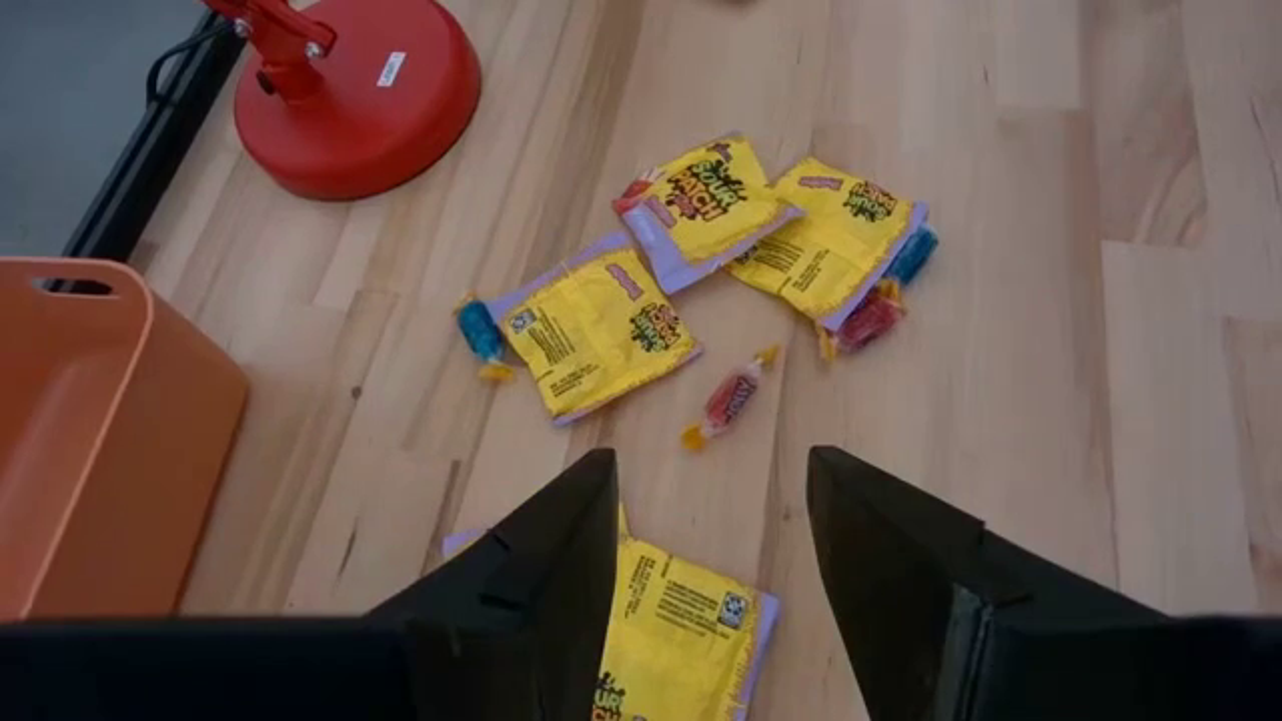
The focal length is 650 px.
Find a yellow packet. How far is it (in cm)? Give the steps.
Pixel: (593, 329)
Endpoints: (528, 365), (659, 292)
Span in the image = √((659 − 528)² + (365 − 292)²) = 150 px
Actual span ≈ 7.2 cm
Depth = focal length × actual span ÷ span in the image = 650 × 7.2 ÷ 150 = 31.2 cm
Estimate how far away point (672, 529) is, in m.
0.282
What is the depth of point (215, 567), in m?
0.303
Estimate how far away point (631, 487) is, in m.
0.291
